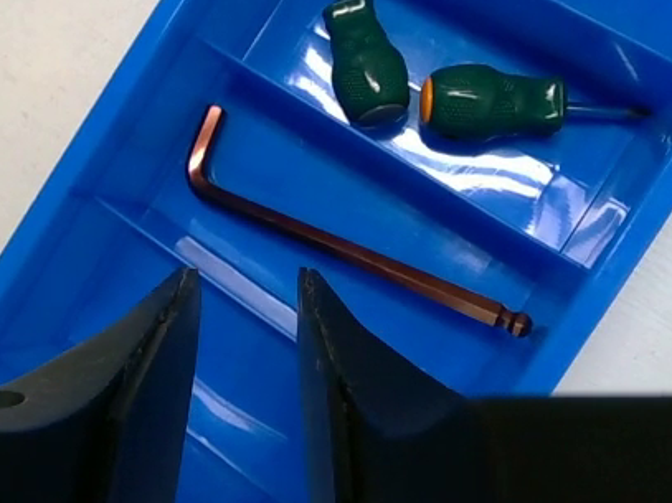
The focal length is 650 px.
Prompt: Does the camera see the surface at [152, 421] from a shorter distance than the hex key at [337, 244]? Yes or no?
Response: yes

Prompt: For this image, determine the depth of the surface at [369, 122]. No need to be exact.
Response: It's roughly 29 cm from the lens.

Prompt: Which of the surface at [585, 338] and the surface at [367, 93] is at the greater distance from the camera?
Response: The farther one is the surface at [367, 93].

Prompt: I'd like the distance from the camera to the surface at [10, 15]. No need to be exact.
Response: 34 cm.

Prompt: Depth order question: does the surface at [123, 198] come after the surface at [393, 358] going away from the camera? Yes or no?
Response: yes

Prompt: Kindly provide the distance between the hex key at [337, 244] and the surface at [393, 358]. No need to be exact.
Response: Roughly 20 cm.

Prompt: Not the pixel distance, the real one: how far is the surface at [152, 421] from the surface at [369, 122]? No need to be exact.
Response: Estimated: 22 cm.

